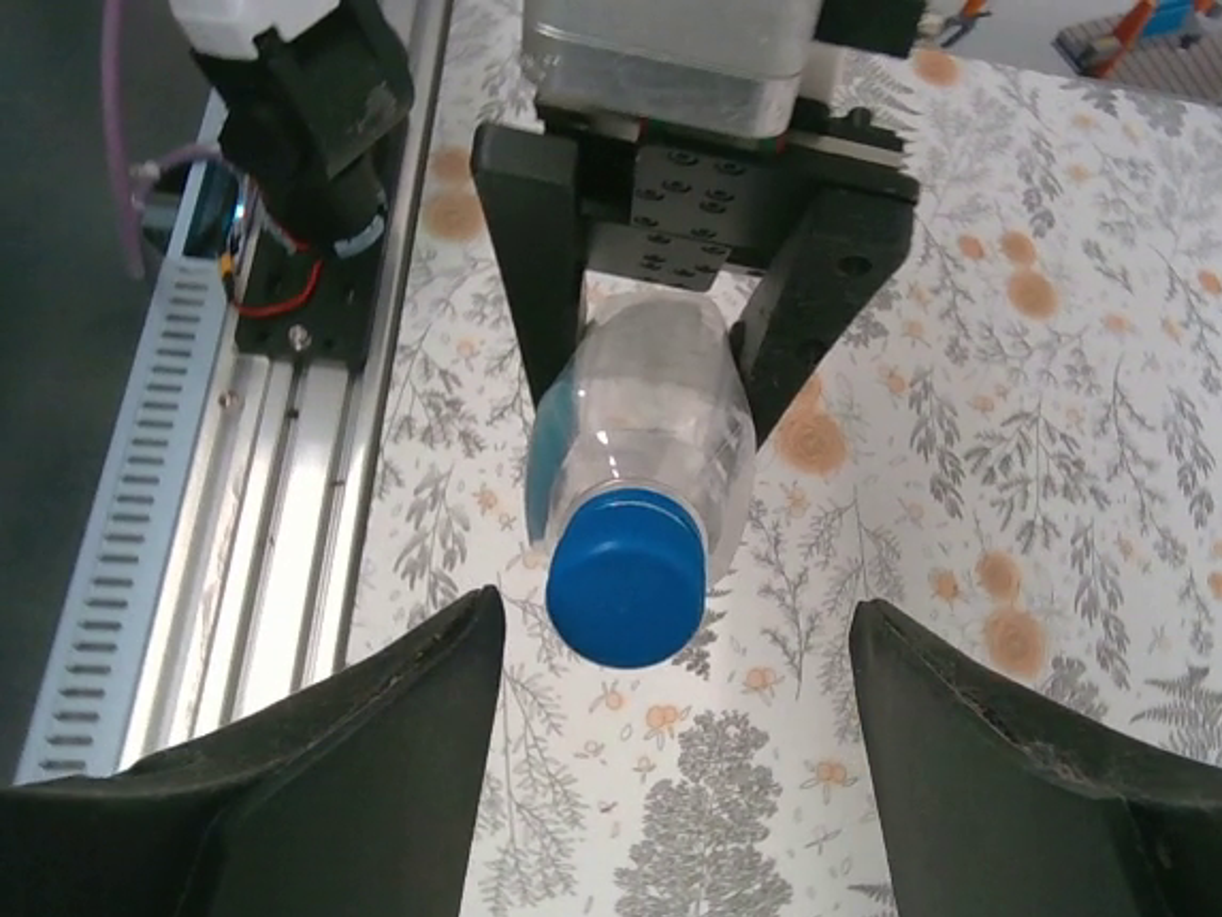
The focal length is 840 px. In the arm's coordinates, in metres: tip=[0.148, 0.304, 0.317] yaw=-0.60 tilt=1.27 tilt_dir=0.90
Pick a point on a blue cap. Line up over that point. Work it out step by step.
Blue cap: at (628, 566)
Spot straight below the gripper: (667, 628)
Offset right in the image: about -0.009 m
Offset up in the image: about 0.010 m
Image right, in the arm's axes = (cos(yaw), sin(yaw)) = (cos(-0.60), sin(-0.60)) = (0.825, -0.565)
Image up, in the arm's axes = (-sin(yaw), cos(yaw)) = (0.565, 0.825)
Move = offset right * image right + offset up * image up = -0.009 * (0.825, -0.565) + 0.010 * (0.565, 0.825) = (-0.002, 0.013) m
Goal = tip + move = (0.148, 0.304) + (-0.002, 0.013) = (0.146, 0.317) m
Distance to move = sqrt((-0.002)^2 + 0.013^2) = 0.013 m
Lined up before the move (within 0.02 m)? 0.013 < 0.02, so yes
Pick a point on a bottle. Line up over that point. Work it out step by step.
Bottle: at (642, 436)
Spot straight below the gripper: (667, 628)
Offset right in the image: about -0.004 m
Offset up in the image: about 0.047 m
Image right, in the arm's axes = (cos(yaw), sin(yaw)) = (cos(-0.60), sin(-0.60)) = (0.825, -0.565)
Image up, in the arm's axes = (-sin(yaw), cos(yaw)) = (0.565, 0.825)
Move = offset right * image right + offset up * image up = -0.004 * (0.825, -0.565) + 0.047 * (0.565, 0.825) = (0.023, 0.041) m
Goal = tip + move = (0.148, 0.304) + (0.023, 0.041) = (0.171, 0.345) m
Distance to move = sqrt(0.023^2 + 0.041^2) = 0.047 m
Lined up before the move (within 0.02 m)? 0.047 >= 0.02, so no
